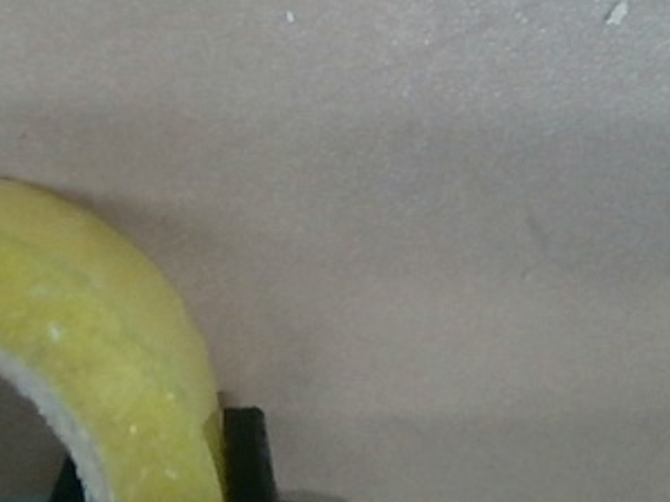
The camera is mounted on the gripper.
Check which of point x=382, y=61 and point x=68, y=312 is farther from the camera.
point x=382, y=61
Let me know the depth of point x=429, y=16. (Unit: centimetres)
about 15 cm
From where this photo was taken, how far away is point x=361, y=41? (Unit: centimetres)
about 15 cm
